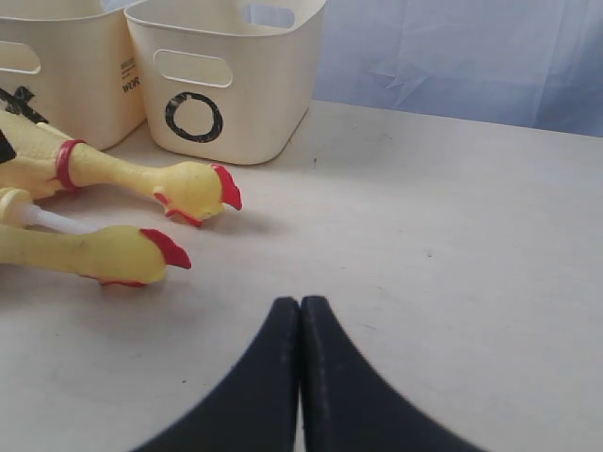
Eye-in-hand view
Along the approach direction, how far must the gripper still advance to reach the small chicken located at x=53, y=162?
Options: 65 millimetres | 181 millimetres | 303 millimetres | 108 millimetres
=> 303 millimetres
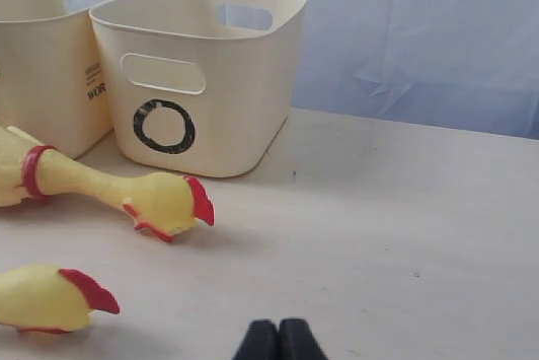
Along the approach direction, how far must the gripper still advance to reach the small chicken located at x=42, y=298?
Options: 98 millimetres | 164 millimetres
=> 164 millimetres
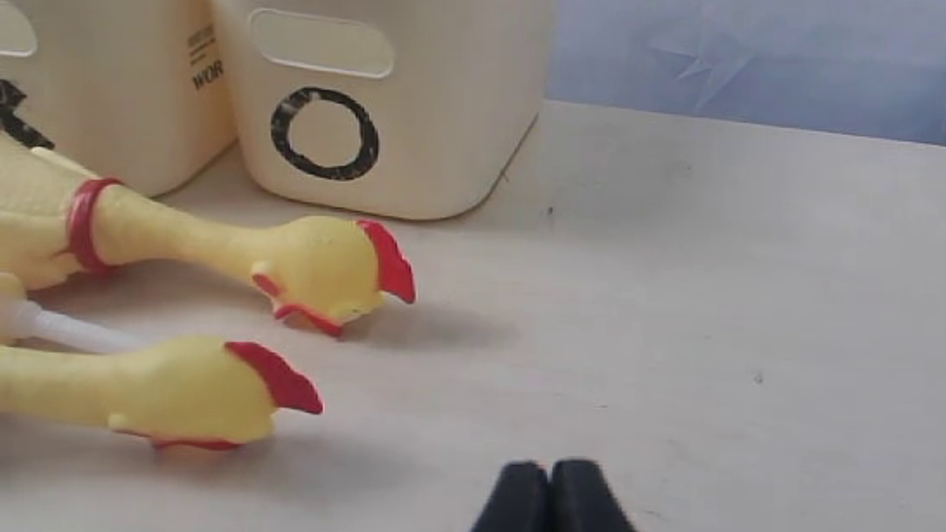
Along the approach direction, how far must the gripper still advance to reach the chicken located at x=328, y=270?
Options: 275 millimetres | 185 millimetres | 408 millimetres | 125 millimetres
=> 275 millimetres
